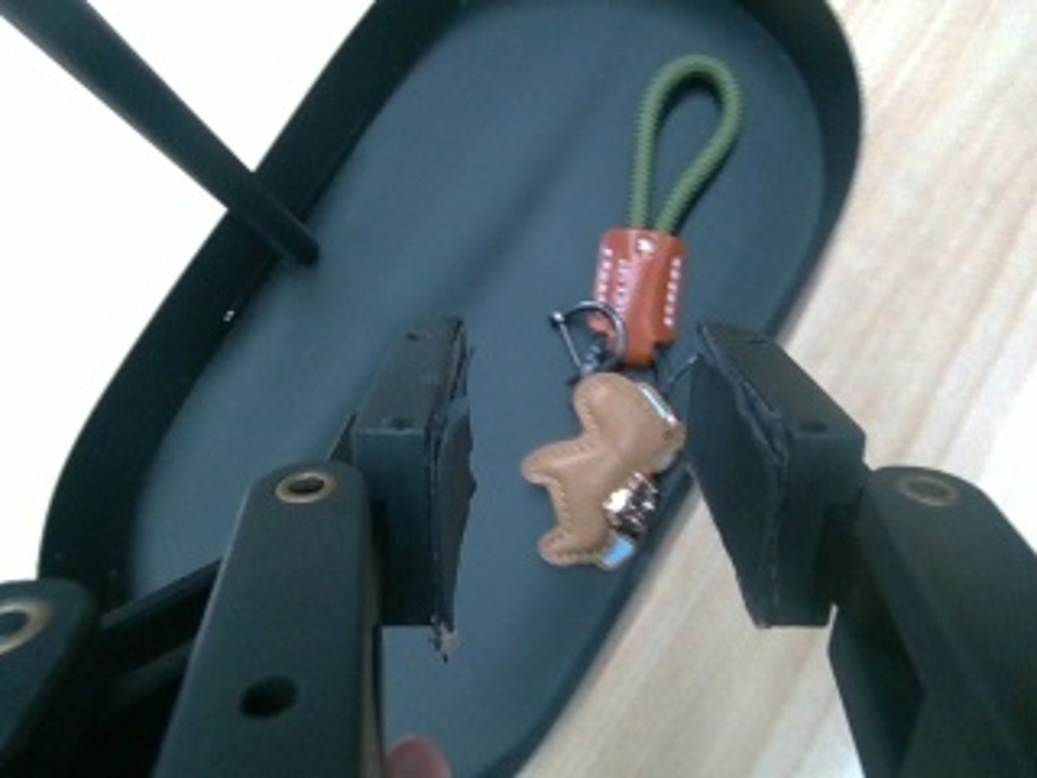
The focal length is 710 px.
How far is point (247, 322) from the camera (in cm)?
23.1
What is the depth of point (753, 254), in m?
0.22
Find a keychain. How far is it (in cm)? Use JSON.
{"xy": [594, 468], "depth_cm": 19.9}
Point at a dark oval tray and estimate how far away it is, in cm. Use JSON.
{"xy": [445, 163], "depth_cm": 23.5}
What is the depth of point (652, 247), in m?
0.22
